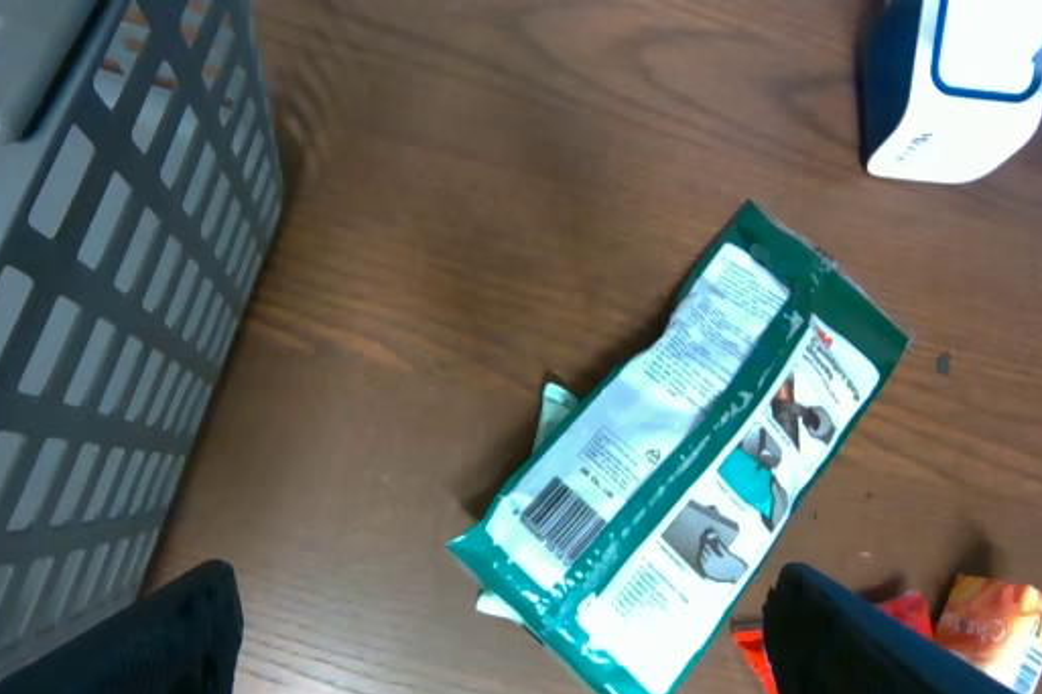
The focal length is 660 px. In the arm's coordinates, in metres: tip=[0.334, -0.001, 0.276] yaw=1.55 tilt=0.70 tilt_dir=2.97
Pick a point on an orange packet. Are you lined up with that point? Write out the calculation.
Orange packet: at (1002, 619)
Going straight down, the gripper lands at: (431, 540)
Error right in the picture ≈ 0.303 m
Error up in the picture ≈ -0.039 m
Picture right, in the arm's axes = (cos(yaw), sin(yaw)) = (cos(1.55), sin(1.55)) = (0.021, 1.000)
Picture up, in the arm's axes = (-sin(yaw), cos(yaw)) = (-1.000, 0.021)
Move = error right × picture right + error up × picture up = 0.303 × (0.021, 1.000) + (-0.039) × (-1.000, 0.021) = (0.045, 0.302) m
Target = tip + move = (0.334, -0.001) + (0.045, 0.302) = (0.379, 0.301) m
Length of the move = √(0.045² + 0.302²) = 0.305 m
Lined up (within 0.02 m)? 0.305 ≥ 0.02, so no
